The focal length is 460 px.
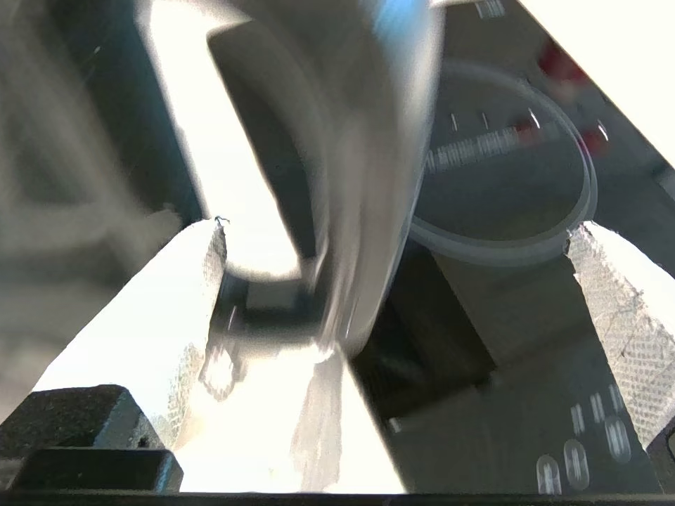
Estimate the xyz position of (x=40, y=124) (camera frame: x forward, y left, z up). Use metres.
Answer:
(0.304, 0.192, 0.083)

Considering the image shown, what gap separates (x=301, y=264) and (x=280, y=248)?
0.017 m

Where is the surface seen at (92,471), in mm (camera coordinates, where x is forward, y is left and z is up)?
(63, 34, -30)

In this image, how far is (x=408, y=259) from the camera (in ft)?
0.946

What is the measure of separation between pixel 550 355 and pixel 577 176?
155 millimetres

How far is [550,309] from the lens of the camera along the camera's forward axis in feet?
0.930

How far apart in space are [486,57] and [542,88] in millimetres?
56

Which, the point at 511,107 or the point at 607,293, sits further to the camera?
the point at 511,107

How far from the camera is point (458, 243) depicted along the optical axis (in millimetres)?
300

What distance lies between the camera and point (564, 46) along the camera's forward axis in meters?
0.441

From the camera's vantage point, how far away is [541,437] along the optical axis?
0.243 meters

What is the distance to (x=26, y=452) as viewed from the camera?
6.6cm

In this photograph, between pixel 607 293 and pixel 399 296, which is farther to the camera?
pixel 399 296

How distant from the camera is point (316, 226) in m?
0.298

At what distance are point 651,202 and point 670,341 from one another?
1.068ft

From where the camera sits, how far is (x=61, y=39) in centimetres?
35.0

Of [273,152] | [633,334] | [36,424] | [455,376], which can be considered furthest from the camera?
[273,152]

